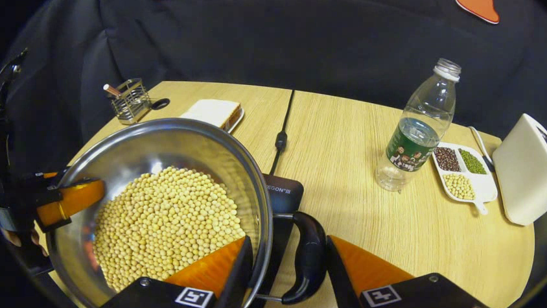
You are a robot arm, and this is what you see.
[request] Not the pixel distance, the real one: how far is the point at x=232, y=278 from the point at x=118, y=73? Report lengths in centimeters. Leave out the unit.
[reply] 102.0
[request] distance the point at x=427, y=107 and the point at x=395, y=216
Report lengths in centimeters. Leave out the unit.
[reply] 18.1
[request] What's the camera depth reading for the point at x=413, y=166? Report lengths in centimeters. Leave out the unit.
[reply] 22.2
